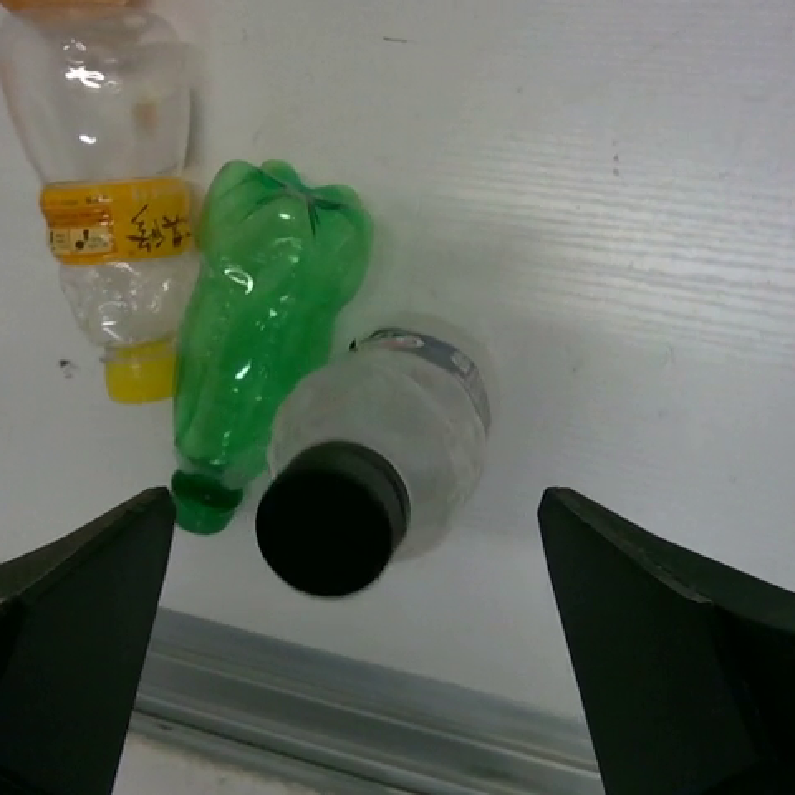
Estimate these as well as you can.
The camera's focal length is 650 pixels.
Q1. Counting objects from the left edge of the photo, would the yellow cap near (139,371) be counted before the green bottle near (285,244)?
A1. yes

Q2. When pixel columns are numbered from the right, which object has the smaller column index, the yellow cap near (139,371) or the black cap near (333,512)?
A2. the black cap

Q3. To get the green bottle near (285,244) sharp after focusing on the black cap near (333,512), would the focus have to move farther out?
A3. yes

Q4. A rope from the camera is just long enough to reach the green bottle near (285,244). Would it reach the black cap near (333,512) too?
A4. yes

